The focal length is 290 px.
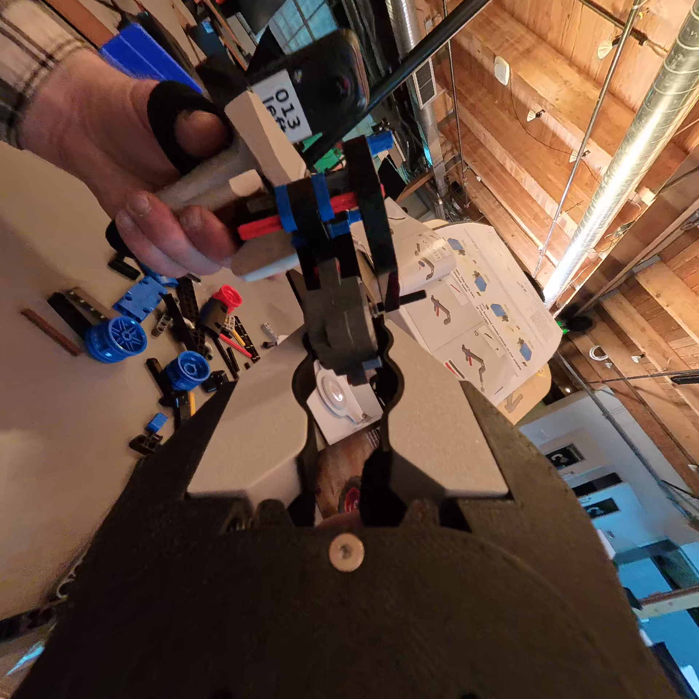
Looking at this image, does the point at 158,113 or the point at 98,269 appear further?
the point at 98,269

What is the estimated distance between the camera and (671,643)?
4.255 meters

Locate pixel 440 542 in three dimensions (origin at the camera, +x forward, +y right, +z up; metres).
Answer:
(0.051, 0.016, -0.033)

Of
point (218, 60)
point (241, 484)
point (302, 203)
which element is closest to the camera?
point (241, 484)

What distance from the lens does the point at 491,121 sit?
4619 millimetres

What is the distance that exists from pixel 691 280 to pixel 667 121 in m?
2.467

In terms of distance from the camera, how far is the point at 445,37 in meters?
0.869

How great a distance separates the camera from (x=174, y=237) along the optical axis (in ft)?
0.537

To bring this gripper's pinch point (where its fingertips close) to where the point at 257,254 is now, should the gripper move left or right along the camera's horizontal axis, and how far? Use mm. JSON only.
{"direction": "left", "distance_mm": 49}

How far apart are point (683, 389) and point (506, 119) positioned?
4.722 metres

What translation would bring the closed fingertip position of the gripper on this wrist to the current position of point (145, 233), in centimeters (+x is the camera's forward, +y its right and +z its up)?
(1.3, -11.5, 5.0)

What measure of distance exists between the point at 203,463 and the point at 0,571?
154 mm

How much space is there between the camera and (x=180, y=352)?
0.914 feet

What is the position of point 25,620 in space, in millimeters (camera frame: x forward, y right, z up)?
(124, -137, -115)

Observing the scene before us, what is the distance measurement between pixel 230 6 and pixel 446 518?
6944 mm

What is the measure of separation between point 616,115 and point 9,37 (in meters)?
4.415

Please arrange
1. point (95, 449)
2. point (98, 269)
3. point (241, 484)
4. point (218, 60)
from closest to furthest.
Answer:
point (241, 484)
point (218, 60)
point (95, 449)
point (98, 269)

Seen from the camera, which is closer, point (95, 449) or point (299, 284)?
point (95, 449)

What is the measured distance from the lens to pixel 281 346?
11.0 cm

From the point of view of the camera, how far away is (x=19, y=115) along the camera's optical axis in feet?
0.543

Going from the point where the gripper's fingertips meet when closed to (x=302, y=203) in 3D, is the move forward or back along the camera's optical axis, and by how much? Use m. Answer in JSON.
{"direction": "back", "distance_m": 0.054}

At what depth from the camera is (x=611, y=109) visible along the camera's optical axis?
2886 millimetres

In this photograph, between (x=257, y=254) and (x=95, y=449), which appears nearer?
(x=257, y=254)

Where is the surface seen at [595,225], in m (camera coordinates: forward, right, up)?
(2.957, 2.483, 1.250)

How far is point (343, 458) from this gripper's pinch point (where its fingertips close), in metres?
0.210

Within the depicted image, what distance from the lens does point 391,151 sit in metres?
2.132

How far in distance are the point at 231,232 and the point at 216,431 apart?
0.136 meters
